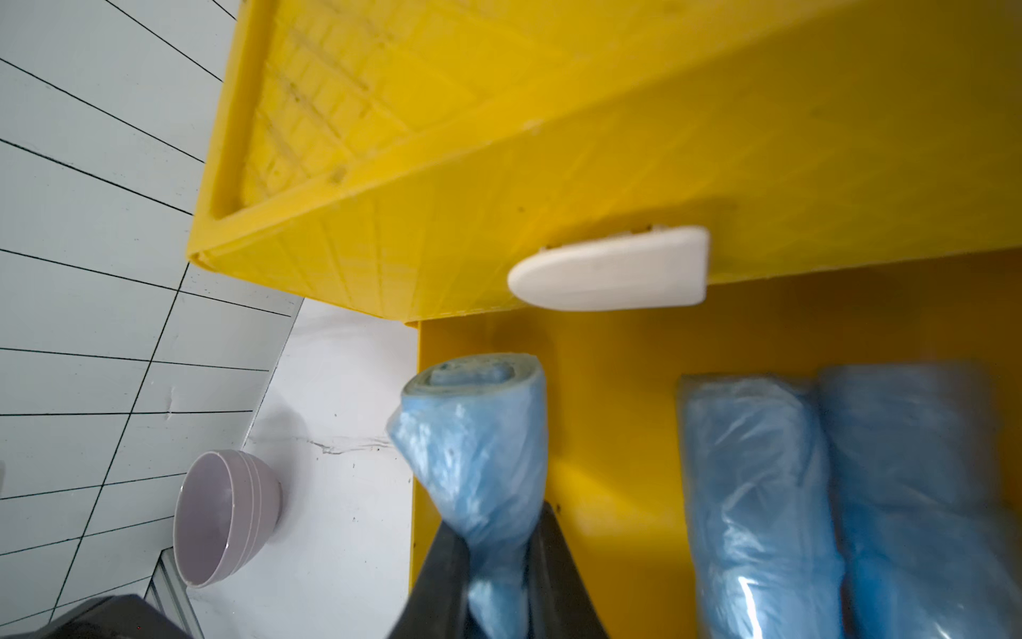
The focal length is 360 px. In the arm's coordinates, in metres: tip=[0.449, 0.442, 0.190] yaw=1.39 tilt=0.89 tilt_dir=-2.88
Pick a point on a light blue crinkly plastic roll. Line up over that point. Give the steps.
Light blue crinkly plastic roll: at (768, 562)
Where the gripper would land: (590, 488)
Error right in the picture ≈ 0.065 m
Error up in the picture ≈ -0.014 m
Picture right, in the arm's axes = (cos(yaw), sin(yaw)) = (cos(1.39), sin(1.39)) = (0.180, 0.984)
Picture up, in the arm's axes = (-sin(yaw), cos(yaw)) = (-0.984, 0.180)
Move = error right × picture right + error up × picture up = 0.065 × (0.180, 0.984) + (-0.014) × (-0.984, 0.180) = (0.025, 0.061) m
Target = tip + move = (0.449, 0.442) + (0.025, 0.061) = (0.474, 0.503) m
Length of the move = √(0.025² + 0.061²) = 0.066 m
Lined up before the move (within 0.02 m)? 0.066 ≥ 0.02, so no
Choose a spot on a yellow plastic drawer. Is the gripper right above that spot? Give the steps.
Yellow plastic drawer: at (434, 138)
Where the gripper would land: (590, 488)
Error right in the picture ≈ 0.019 m (as if seen from straight overhead; perspective puts the point's pixel left of the landing spot)
Error up in the picture ≈ 0.060 m
Picture right, in the arm's axes = (cos(yaw), sin(yaw)) = (cos(1.39), sin(1.39)) = (0.180, 0.984)
Picture up, in the arm's axes = (-sin(yaw), cos(yaw)) = (-0.984, 0.180)
Move = error right × picture right + error up × picture up = 0.019 × (0.180, 0.984) + 0.060 × (-0.984, 0.180) = (-0.056, 0.029) m
Target = tip + move = (0.449, 0.442) + (-0.056, 0.029) = (0.393, 0.471) m
Length of the move = √((-0.056)² + 0.029²) = 0.063 m
Lined up (within 0.02 m)? 0.063 ≥ 0.02, so no
